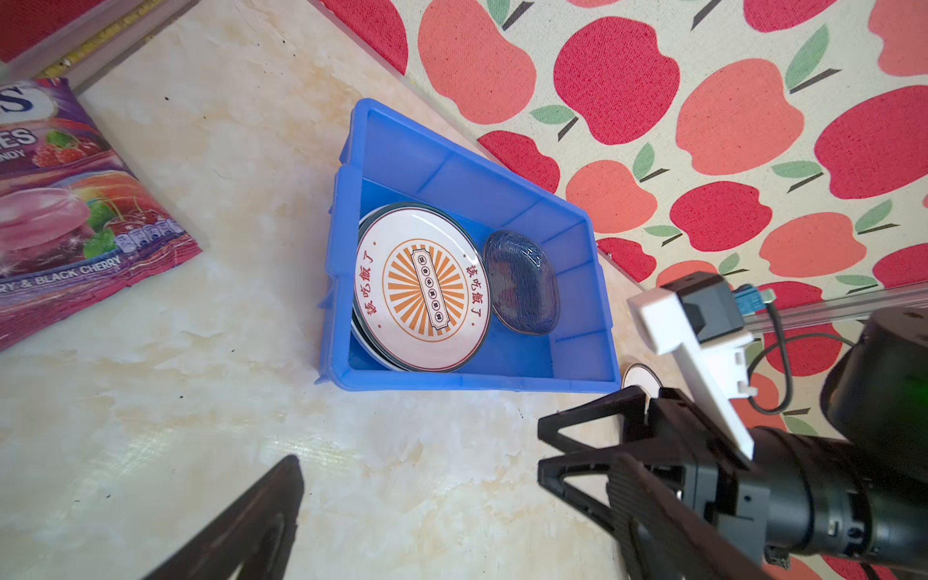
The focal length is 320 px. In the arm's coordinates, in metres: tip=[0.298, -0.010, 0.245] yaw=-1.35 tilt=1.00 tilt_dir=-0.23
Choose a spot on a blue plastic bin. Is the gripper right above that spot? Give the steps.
Blue plastic bin: pixel (401, 164)
Going straight down, the gripper lands at: (295, 445)
Gap right in the picture ≈ 0.053 m
Gap up in the picture ≈ 0.270 m
Picture right, in the arm's axes = (cos(yaw), sin(yaw)) = (cos(-1.35), sin(-1.35)) = (0.219, -0.976)
Picture up, in the arm's axes = (-sin(yaw), cos(yaw)) = (0.976, 0.219)
Move = gap right × picture right + gap up × picture up = 0.053 × (0.219, -0.976) + 0.270 × (0.976, 0.219) = (0.275, 0.007) m
Goal = tip + move = (0.298, -0.010) + (0.275, 0.007) = (0.573, -0.003) m
Length of the move = √(0.275² + 0.007²) = 0.275 m
Lined up (within 0.02 m)? 0.275 ≥ 0.02, so no
